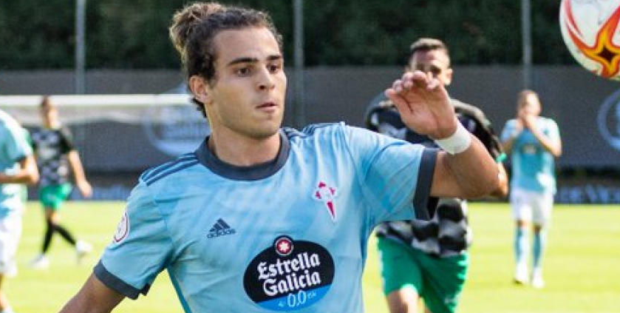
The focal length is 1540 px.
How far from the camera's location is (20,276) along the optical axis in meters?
18.7

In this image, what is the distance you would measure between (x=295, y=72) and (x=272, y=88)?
28775 millimetres

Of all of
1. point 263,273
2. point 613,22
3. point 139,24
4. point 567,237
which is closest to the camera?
point 263,273

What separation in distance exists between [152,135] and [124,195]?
1.46m

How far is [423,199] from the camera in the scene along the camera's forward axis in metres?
4.71

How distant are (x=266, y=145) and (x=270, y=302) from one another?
48cm

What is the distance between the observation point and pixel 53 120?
848 inches

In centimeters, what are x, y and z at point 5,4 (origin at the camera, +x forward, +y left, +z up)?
(4035, 795, 395)

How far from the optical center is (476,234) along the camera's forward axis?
82.6ft

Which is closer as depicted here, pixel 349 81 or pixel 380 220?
pixel 380 220

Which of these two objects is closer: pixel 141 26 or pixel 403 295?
pixel 403 295

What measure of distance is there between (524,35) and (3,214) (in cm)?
2210

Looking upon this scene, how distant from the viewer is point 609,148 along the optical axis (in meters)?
31.2

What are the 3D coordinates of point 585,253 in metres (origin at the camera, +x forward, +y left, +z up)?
(21.49, -3.87, -1.36)

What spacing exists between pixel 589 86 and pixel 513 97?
1.55 m

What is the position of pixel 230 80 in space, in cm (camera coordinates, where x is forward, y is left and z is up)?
(463, 24, 23)

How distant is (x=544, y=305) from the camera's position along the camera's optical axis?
15.4 meters

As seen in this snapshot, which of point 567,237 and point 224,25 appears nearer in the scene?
point 224,25

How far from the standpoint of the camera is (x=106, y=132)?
33.4m

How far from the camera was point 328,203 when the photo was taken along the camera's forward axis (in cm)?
462

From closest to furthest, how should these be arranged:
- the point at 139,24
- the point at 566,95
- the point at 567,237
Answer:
the point at 567,237
the point at 566,95
the point at 139,24

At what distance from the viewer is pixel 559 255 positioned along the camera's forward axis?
21199 mm

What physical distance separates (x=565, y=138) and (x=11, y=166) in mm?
20705
